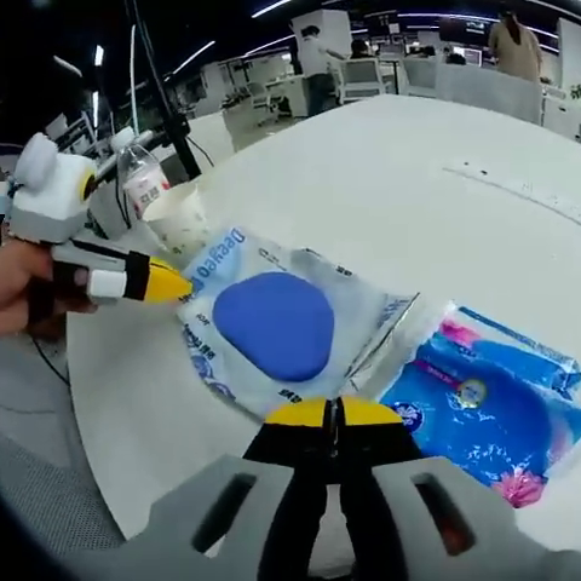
Query: To end up at the blue sponge, does the blue tissue pack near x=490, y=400 have to move farther from the camera or closer to it?
Result: Farther.
Query: To reach where the paper cup sits, must the blue tissue pack move closer to the camera or farther from the camera?
Result: Farther.
Query: which way does the blue tissue pack need to move to get to the paper cup? left or right?
Result: Left.
Query: From the viewpoint of the camera, is the blue sponge to the right or left of the blue tissue pack?
Result: Left.
Query: Is the blue sponge too wide to fit between gripper fingers that open to 18 cm?
Result: No.
Query: To place the paper cup at the blue sponge, would a person move it down or up in the picture?
Result: Down.
Query: If the robot picked up the blue tissue pack and carried it over to the paper cup, would it move up or down in the image?
Result: Up.
